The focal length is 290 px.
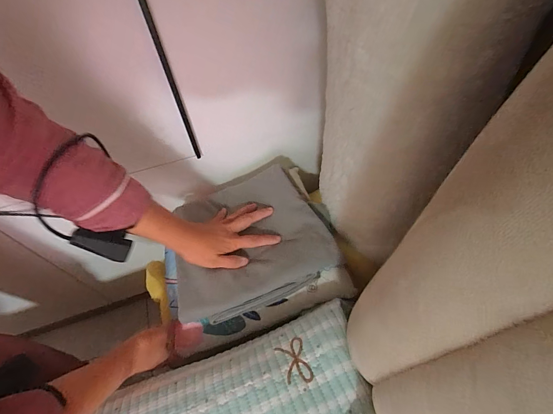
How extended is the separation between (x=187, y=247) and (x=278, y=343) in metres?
0.191

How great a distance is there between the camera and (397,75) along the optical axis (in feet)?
0.832

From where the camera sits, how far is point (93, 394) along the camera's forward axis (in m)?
0.327

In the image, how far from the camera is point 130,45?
1.308ft

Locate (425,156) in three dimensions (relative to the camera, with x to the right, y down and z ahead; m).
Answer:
(0.157, -0.054, 0.308)

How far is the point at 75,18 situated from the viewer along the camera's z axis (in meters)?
0.371

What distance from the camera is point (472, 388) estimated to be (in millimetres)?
146

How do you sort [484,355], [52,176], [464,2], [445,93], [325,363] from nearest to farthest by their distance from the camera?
[484,355] → [464,2] → [445,93] → [52,176] → [325,363]

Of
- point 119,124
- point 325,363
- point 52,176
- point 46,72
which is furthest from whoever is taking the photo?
point 119,124

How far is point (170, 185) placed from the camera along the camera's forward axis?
58.4cm

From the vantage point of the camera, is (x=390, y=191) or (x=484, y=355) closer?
(x=484, y=355)

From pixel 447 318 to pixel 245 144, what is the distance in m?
0.487

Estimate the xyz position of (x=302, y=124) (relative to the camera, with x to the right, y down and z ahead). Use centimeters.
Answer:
(5.3, -17.0, 60.1)

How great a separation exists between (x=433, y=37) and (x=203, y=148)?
0.415 metres

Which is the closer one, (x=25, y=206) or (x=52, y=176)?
(x=52, y=176)

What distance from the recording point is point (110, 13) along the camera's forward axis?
36.8 cm

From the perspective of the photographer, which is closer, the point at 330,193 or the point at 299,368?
the point at 299,368

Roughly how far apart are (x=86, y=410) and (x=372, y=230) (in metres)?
0.413

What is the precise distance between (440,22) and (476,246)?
0.574 feet

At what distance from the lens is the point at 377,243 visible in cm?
44.5

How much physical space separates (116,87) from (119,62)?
1.62 inches

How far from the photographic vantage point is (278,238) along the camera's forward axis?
0.489 m

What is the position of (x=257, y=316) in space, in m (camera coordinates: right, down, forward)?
(-0.032, 0.182, 0.487)
